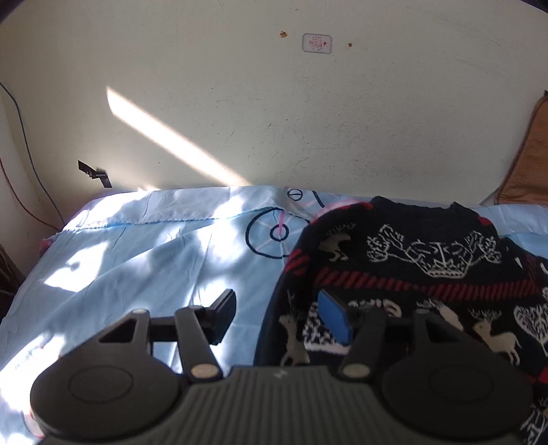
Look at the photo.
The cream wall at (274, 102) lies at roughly 0.290 meters from the camera.
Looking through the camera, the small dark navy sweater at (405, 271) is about 0.228 meters away.
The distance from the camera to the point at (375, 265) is 0.236 meters.
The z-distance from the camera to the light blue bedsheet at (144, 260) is 0.252 meters.
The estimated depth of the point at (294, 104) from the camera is 0.291 meters.
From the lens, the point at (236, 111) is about 0.300 meters away.
